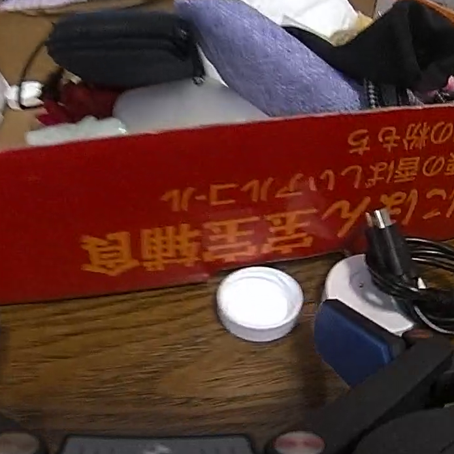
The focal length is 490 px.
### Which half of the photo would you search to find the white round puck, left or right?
right

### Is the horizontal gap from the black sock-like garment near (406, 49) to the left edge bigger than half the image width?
yes

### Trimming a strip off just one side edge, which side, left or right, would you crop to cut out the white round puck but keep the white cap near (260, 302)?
right

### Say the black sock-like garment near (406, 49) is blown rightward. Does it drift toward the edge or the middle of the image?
the edge

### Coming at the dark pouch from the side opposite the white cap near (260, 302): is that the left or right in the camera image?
left

